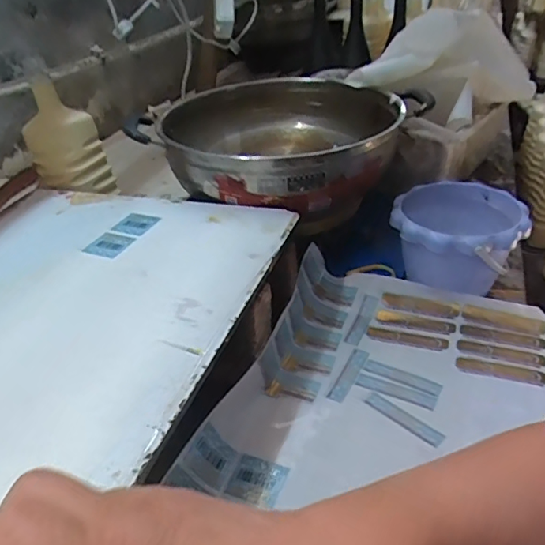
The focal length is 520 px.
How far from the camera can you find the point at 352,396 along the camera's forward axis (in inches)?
21.58

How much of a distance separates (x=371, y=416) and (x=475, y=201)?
0.326 m

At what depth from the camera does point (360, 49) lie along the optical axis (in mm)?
1278

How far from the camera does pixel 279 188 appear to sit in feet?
1.965

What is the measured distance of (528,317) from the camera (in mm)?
616

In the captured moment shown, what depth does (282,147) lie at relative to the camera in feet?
2.547

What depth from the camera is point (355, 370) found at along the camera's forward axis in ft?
1.893

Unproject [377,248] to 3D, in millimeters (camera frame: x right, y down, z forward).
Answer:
(171, -39, 850)

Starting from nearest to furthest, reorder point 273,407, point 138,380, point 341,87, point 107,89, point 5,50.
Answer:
point 138,380 < point 273,407 < point 341,87 < point 5,50 < point 107,89

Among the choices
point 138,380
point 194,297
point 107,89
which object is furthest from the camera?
point 107,89

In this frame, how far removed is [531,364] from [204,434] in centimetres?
36.1

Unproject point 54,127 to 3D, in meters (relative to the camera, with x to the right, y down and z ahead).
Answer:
(-0.296, -0.197, 0.713)

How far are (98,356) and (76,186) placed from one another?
0.384m

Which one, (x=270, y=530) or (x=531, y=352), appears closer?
(x=270, y=530)

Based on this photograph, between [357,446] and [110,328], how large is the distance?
0.250m

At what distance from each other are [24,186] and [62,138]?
8.6 cm

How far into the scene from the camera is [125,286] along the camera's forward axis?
20.29 inches

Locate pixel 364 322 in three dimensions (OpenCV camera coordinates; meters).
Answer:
(0.113, 0.062, 0.644)

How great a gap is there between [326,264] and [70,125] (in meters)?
0.397

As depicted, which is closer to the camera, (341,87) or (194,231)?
(194,231)

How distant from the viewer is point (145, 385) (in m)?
0.406

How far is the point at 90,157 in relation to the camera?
0.735 meters

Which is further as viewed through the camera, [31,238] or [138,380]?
[31,238]
